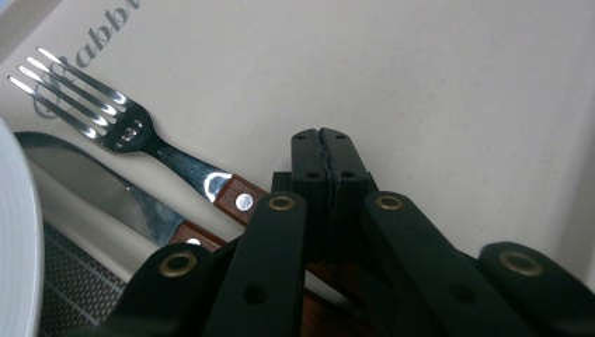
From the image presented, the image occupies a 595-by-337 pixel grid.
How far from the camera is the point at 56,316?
0.107 meters

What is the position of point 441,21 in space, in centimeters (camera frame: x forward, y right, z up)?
(12.5, 6.0, 6.0)

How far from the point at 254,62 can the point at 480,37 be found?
0.092 metres

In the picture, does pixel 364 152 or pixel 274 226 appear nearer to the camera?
pixel 274 226

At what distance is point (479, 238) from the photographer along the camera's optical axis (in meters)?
0.095

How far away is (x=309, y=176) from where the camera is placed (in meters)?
0.082

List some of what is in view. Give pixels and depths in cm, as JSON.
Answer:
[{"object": "knife", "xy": [98, 191], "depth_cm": 11.8}, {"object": "fork", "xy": [105, 118], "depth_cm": 13.2}]

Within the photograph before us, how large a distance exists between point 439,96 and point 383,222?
0.228 ft

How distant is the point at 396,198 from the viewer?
0.076 metres

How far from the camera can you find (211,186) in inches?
4.44

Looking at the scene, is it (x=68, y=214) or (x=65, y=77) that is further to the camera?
(x=65, y=77)

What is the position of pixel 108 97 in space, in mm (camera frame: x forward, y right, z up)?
(136, -85, 32)

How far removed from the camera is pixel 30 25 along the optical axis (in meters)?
0.160

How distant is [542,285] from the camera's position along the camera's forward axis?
0.053 m

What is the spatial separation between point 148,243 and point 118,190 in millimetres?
26

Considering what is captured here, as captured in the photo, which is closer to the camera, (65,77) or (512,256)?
(512,256)

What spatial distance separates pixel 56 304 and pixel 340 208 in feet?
0.359

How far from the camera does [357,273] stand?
3.19 inches
